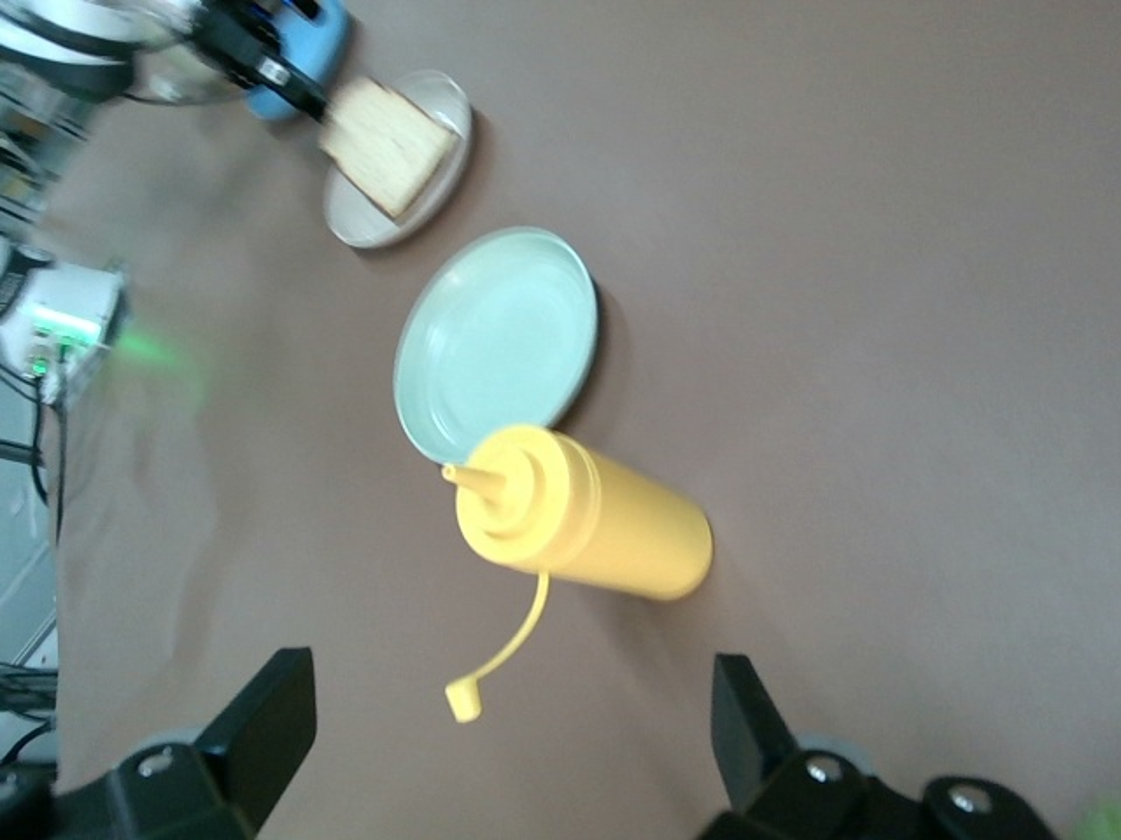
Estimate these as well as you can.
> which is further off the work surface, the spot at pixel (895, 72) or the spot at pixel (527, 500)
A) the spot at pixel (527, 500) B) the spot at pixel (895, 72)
A)
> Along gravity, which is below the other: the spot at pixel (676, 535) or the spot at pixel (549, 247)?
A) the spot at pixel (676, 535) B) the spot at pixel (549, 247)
B)
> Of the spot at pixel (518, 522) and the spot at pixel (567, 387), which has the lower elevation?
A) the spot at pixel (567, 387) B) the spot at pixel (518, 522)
A)
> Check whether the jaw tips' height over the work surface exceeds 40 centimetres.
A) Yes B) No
B)
